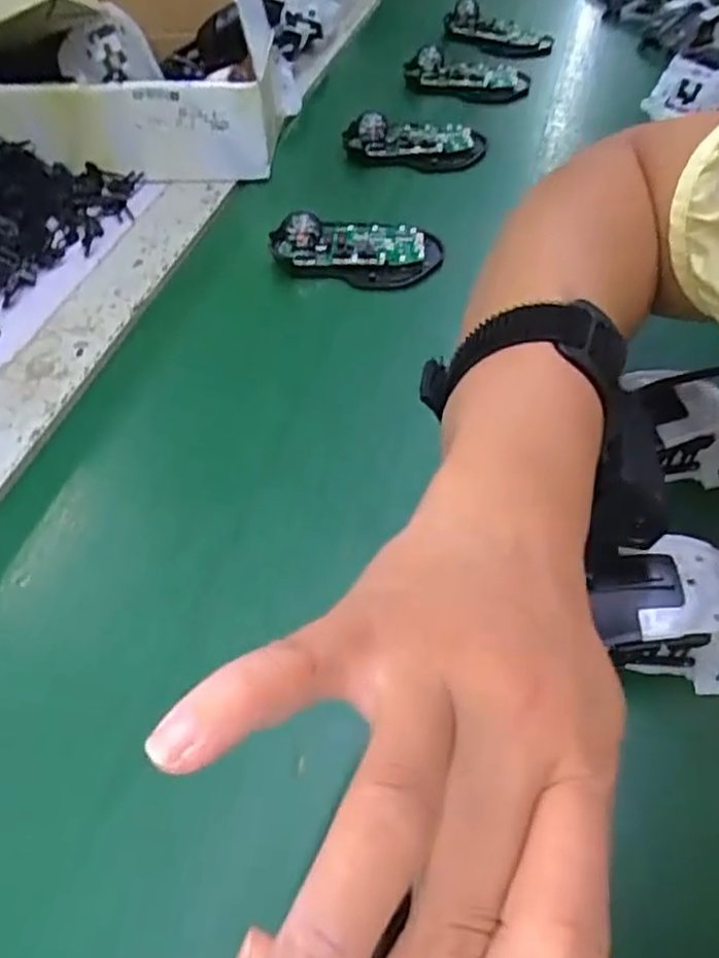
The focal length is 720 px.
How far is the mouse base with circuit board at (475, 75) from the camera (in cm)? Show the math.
Edge pixels: (404, 64), (529, 88)
Physical size: about 11.9 cm
Size in pixels = sqrt((529 - 404)^2 + (88 - 64)^2) = 127 px
Distance from the camera = focal length * physical size / size in pixels = 720 * 11.9 / 127 = 67.5 cm
